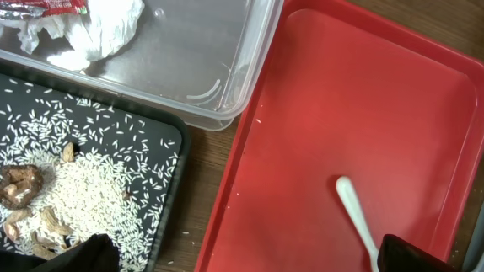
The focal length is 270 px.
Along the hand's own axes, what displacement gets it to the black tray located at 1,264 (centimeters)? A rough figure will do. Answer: left: 23; down: 14; forward: 11
